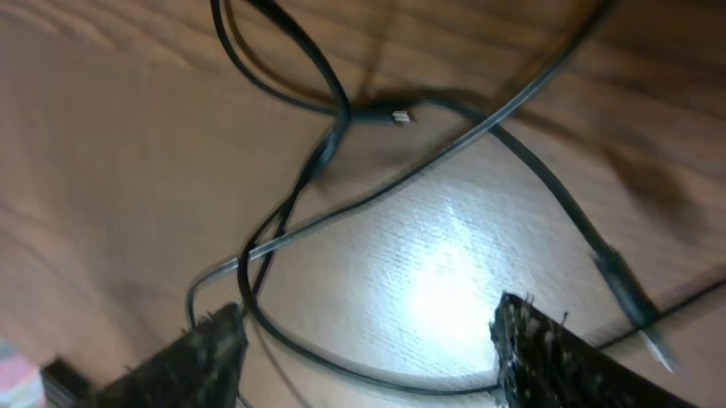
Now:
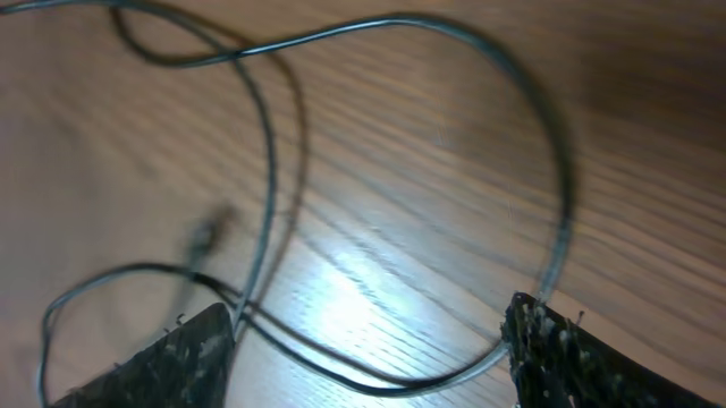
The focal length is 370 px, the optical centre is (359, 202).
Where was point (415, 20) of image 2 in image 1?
out of view
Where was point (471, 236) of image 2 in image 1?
out of view
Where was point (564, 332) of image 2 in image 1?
on the gripper
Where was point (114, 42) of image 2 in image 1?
out of view
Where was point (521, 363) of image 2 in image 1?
on the gripper
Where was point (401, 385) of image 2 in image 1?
out of view
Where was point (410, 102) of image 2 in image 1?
out of view
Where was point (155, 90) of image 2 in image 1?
out of view
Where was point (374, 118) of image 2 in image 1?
out of view
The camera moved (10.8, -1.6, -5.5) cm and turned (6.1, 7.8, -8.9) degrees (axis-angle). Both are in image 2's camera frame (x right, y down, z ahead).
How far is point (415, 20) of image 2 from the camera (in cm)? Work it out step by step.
Match in image 1: out of view, so can't triangulate
Depth by eye ≈ 17.0 cm
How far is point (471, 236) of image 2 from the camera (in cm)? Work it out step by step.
Match in image 1: out of view, so can't triangulate
Depth by eye ≈ 17.3 cm
